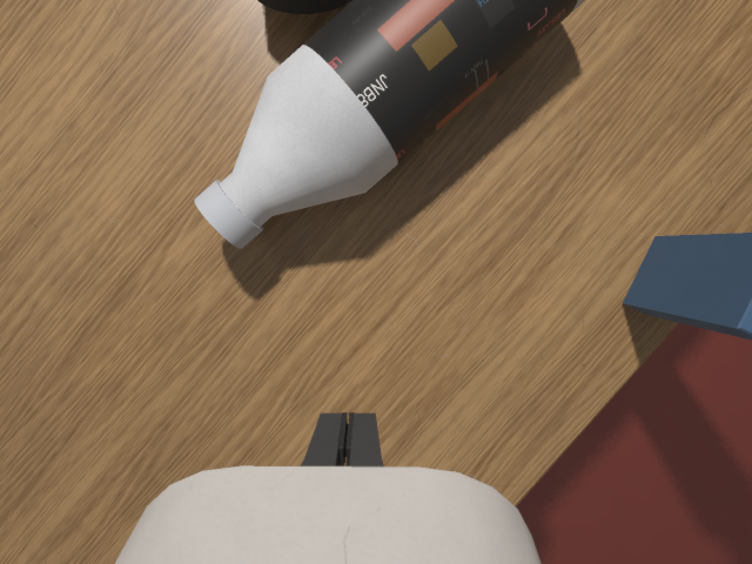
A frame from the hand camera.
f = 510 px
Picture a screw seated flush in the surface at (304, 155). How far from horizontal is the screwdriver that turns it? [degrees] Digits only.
59
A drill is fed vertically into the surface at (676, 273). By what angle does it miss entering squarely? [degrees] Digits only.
90
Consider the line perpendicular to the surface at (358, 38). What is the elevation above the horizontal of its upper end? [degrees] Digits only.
70
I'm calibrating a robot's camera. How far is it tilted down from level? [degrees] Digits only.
86
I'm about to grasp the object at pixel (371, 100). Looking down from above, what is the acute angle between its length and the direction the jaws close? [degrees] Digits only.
41
